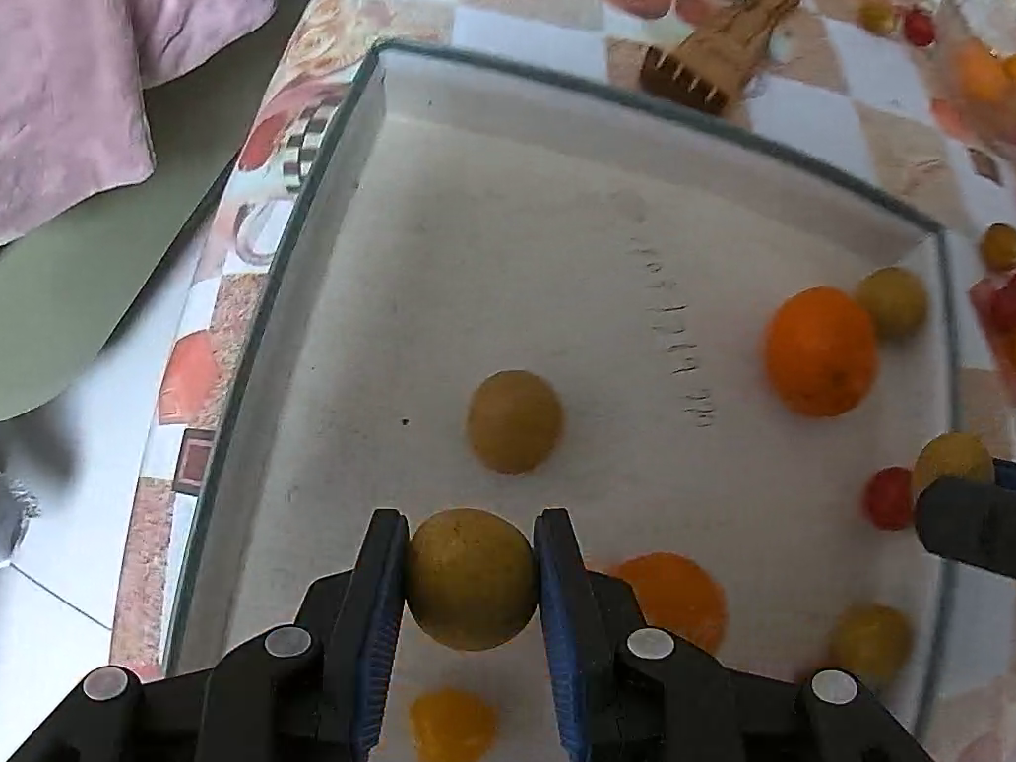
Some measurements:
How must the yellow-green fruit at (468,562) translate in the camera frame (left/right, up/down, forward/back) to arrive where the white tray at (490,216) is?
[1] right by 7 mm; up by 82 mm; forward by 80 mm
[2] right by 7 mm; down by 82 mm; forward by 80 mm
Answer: [1]
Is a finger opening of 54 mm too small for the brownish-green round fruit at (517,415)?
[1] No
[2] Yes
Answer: [1]
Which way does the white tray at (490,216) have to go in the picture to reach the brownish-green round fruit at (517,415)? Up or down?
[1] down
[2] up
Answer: [1]
